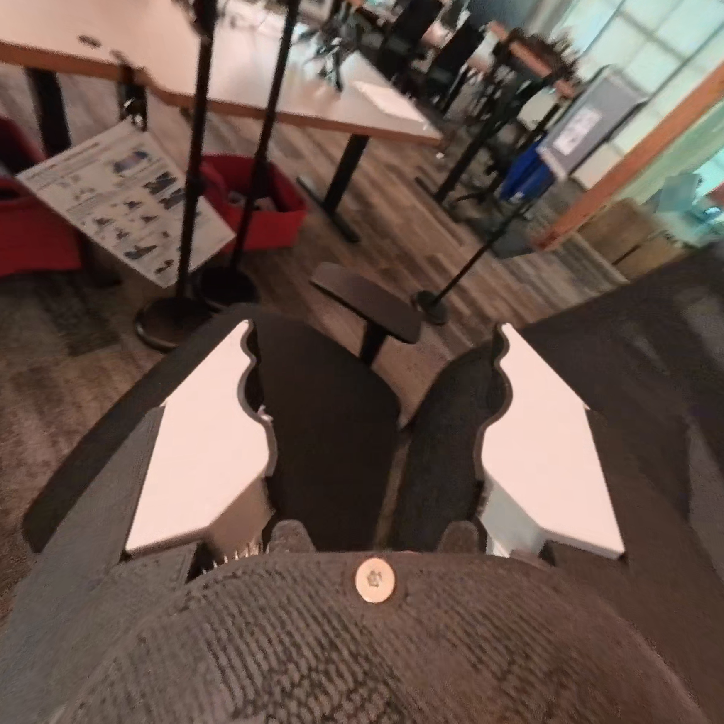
Query: the point at (307, 151) vs the point at (81, 549), which is further away
Reply in plain English.
Result: Looks like the point at (307, 151).
Query: the point at (419, 372) vs the point at (82, 66), which is further away
Reply in plain English.
Result: Looks like the point at (419, 372).
Query: the point at (455, 288) vs the point at (505, 417), which is further away
Reply in plain English.
Result: Looks like the point at (455, 288).
Query: Estimate the distance from the camera to the point at (255, 140). Reply in plain English.
Result: I'd say 2.09 m.
